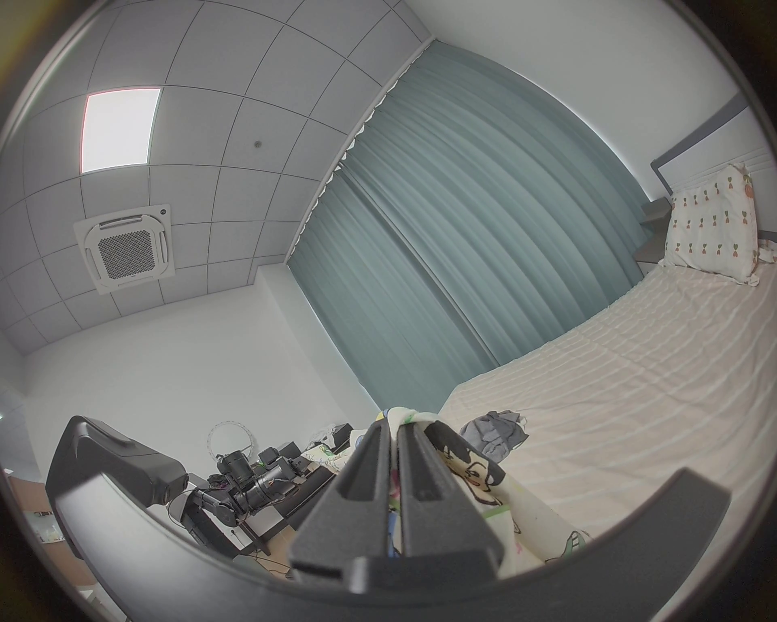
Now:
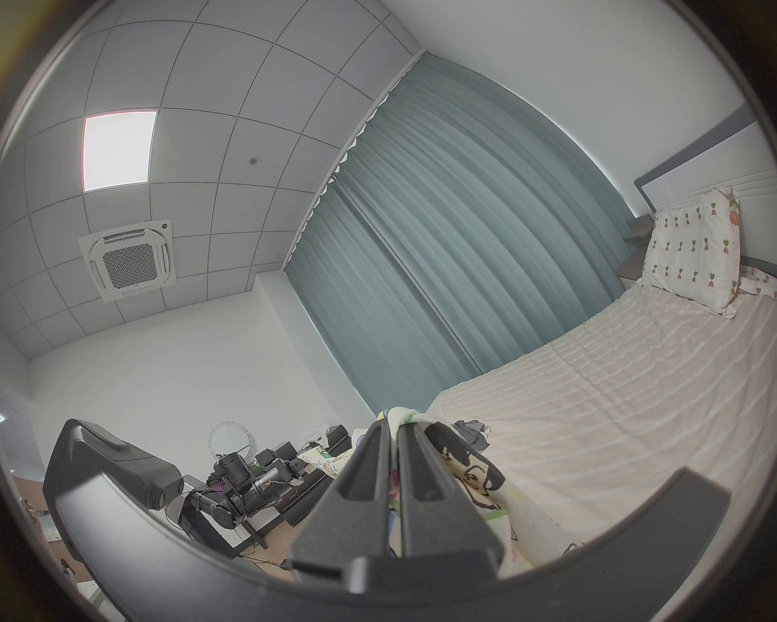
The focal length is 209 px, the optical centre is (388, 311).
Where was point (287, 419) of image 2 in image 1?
[291, 418]
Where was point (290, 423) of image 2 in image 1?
[294, 423]
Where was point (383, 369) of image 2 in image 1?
[392, 364]
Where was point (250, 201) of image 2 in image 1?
[253, 188]
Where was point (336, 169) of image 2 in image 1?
[343, 156]
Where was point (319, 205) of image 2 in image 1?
[325, 193]
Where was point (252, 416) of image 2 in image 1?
[254, 414]
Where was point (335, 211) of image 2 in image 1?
[342, 199]
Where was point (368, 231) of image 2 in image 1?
[378, 218]
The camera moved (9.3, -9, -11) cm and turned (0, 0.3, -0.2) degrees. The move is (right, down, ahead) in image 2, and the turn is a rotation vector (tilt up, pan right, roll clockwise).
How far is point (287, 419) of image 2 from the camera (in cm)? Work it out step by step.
Same point in image 1: (291, 418)
Lens distortion: too large to triangulate
Depth ~ 229.5 cm
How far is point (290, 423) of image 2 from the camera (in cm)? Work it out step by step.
Same point in image 1: (294, 423)
Lens distortion: too large to triangulate
Depth ~ 228.8 cm
